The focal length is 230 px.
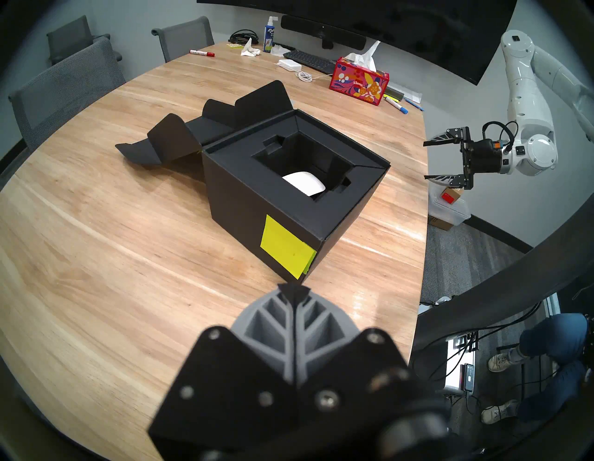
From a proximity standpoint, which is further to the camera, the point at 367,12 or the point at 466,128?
the point at 367,12

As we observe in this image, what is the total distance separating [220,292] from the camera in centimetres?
34.7

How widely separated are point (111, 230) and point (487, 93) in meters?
1.761

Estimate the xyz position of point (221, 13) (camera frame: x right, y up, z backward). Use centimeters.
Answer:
(-47.1, 135.3, -117.0)

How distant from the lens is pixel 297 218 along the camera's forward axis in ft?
0.908

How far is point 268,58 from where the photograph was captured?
1.062m

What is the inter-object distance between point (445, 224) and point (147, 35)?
2.683m

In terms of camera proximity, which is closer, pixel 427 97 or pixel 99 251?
pixel 99 251

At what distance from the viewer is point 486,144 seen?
15.84 inches

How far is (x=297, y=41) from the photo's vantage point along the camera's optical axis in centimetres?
121.7

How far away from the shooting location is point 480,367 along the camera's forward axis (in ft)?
3.580

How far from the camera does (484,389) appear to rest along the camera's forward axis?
1.011m

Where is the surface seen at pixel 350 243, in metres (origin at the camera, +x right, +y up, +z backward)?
(0.112, -0.030, -0.454)

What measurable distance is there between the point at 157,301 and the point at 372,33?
1.392m

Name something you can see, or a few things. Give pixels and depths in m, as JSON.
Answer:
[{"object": "box wall", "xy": [256, 205], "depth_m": 0.302}, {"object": "mouse", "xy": [305, 183], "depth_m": 0.393}]

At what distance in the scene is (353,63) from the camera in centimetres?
87.5

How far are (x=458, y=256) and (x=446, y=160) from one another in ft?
2.298

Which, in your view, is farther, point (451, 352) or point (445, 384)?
point (451, 352)
